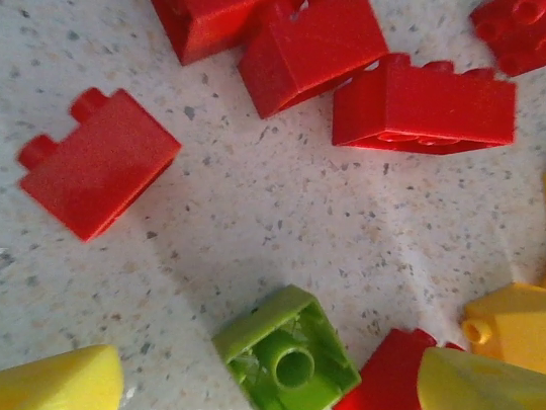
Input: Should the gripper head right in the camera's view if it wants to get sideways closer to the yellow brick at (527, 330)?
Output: Yes
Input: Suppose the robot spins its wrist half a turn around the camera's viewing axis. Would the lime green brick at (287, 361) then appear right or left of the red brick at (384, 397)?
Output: Right
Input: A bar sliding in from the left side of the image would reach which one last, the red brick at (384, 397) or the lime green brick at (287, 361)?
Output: The red brick
